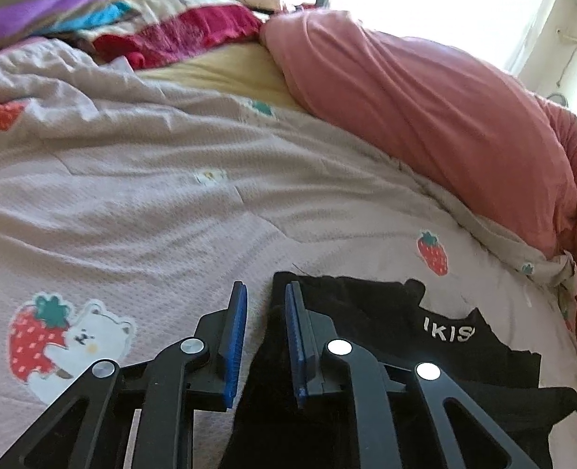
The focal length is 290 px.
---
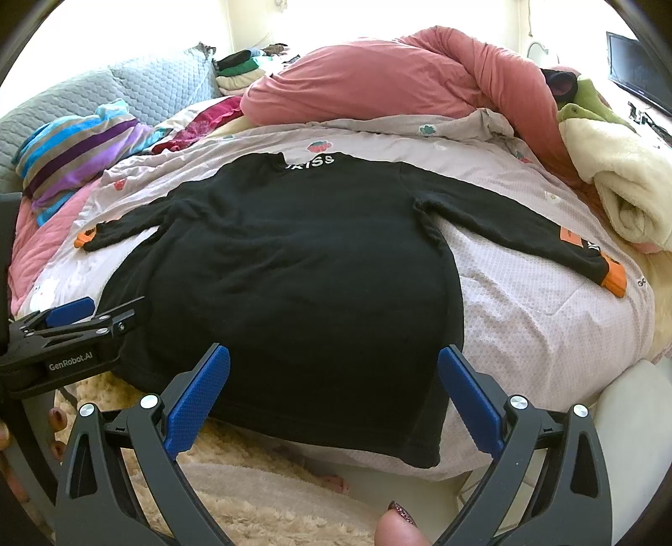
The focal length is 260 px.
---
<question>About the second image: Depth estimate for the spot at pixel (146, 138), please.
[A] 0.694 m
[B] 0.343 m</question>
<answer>[A] 0.694 m</answer>
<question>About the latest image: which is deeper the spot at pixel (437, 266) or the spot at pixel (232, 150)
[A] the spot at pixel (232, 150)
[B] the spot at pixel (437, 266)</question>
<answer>[A] the spot at pixel (232, 150)</answer>
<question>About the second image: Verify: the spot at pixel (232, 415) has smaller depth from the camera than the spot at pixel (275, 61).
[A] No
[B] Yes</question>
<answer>[B] Yes</answer>
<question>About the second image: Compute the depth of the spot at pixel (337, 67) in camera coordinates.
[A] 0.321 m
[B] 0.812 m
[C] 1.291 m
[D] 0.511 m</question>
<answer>[D] 0.511 m</answer>
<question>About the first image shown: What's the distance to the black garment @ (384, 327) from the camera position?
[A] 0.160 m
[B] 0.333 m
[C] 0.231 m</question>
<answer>[C] 0.231 m</answer>
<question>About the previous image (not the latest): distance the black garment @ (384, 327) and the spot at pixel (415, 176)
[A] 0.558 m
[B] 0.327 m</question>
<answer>[B] 0.327 m</answer>
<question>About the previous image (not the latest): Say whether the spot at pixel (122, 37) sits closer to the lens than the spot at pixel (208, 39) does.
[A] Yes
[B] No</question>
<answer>[A] Yes</answer>
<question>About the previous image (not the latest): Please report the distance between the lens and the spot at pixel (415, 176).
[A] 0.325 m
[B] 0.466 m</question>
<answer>[B] 0.466 m</answer>
